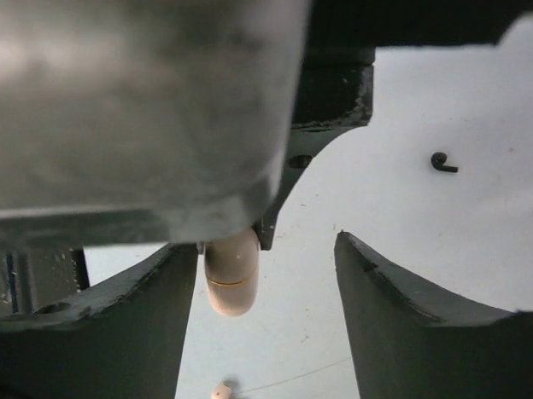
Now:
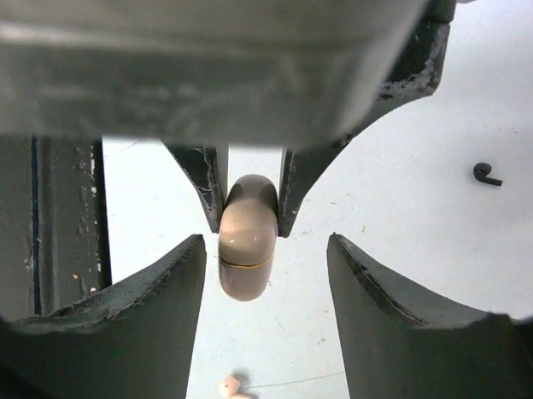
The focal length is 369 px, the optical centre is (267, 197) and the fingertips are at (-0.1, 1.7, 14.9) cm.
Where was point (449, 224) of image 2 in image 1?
[414, 213]
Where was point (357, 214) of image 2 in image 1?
[327, 213]
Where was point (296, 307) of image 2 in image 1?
[278, 309]
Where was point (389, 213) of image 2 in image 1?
[356, 209]
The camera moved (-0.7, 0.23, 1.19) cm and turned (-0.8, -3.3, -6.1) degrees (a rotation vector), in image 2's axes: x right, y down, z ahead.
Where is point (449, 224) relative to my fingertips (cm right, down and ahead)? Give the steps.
Same point in image 1: (414, 213)
Lens distortion: small, but the point shifts too little to triangulate reliably
Depth ≈ 35.1 cm
Right of the camera ≈ 17.5 cm
Down from the camera ≈ 2.6 cm
Offset = (right, down, depth) - fingertips = (17.5, 2.6, 35.1) - (-0.1, 1.7, 14.9) = (17.6, 0.9, 20.2) cm
Would closing now pinch that exact spot? no
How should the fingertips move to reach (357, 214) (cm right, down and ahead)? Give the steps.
Same point in image 1: (327, 213)
Lens distortion: small
Corrected for the turn = (327, 213) rotated by (0.8, 3.3, 6.1) degrees = (347, 215)
Disparity in x = 347 - 357 = -10 px
Pixels from centre = 347 - 267 = 80 px
Depth = (focal length × move right - pixels from centre × move ahead) / disparity = (369 × (-0.7) - 80 × 1.19) / (-10) = (-258.3 - 95.2) / (-10) = -353.5 / (-10) = 35.4 cm
Right of the camera = (x - centre x) × depth / focal length = (357 - 267) × 35.4 / 369 = 8.6 cm
Down from the camera = (y - centre y) × depth / focal length = (214 - 197) × 35.4 / 369 = 1.6 cm
Offset = (right, down, depth) - fingertips = (8.6, 1.6, 35.4) - (-0.1, 1.7, 14.9) = (8.7, -0.1, 20.5) cm
Would closing now pinch that exact spot? no
